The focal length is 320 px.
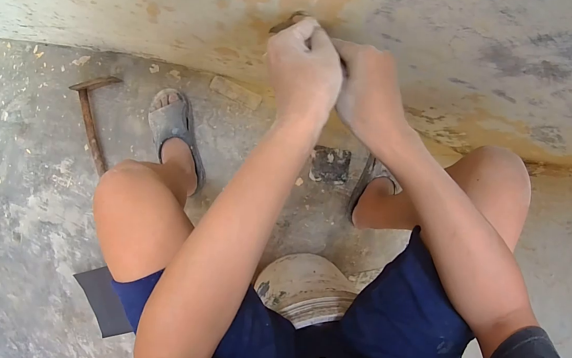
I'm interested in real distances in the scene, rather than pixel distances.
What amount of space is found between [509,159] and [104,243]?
18.61 inches

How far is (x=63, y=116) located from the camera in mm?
747

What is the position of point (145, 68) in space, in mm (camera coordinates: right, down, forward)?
(-371, -295, 763)

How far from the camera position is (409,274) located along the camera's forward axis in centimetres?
38.9

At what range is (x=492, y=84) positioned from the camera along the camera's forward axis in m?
0.335

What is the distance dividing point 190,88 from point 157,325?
2.196ft

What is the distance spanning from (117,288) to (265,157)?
0.210 m

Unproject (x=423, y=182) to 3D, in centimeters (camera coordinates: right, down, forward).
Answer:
(13.4, 0.3, 29.5)

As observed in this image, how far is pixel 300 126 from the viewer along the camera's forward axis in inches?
10.62

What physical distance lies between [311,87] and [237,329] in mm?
274

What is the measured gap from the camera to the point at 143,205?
0.276 metres

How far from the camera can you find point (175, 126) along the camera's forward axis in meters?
0.717

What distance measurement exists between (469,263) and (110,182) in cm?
36.8

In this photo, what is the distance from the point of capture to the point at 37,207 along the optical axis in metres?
0.770

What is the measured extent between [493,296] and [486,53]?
0.843ft

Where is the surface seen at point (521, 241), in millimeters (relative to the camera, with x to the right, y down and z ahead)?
(540, 137, 585)

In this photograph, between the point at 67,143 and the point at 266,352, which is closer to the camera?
the point at 266,352

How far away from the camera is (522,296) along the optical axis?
266mm

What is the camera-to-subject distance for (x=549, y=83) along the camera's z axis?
256 mm
